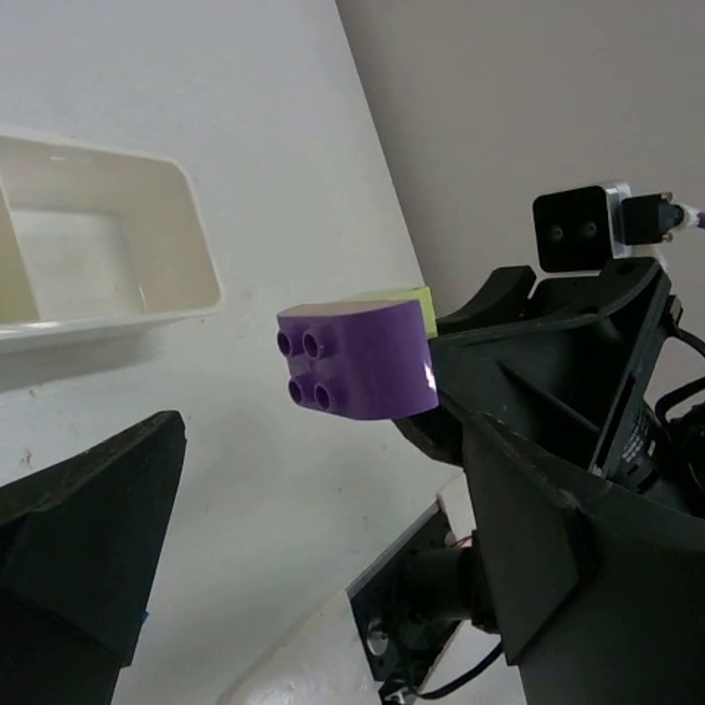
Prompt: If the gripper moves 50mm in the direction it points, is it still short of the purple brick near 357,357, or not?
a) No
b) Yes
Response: a)

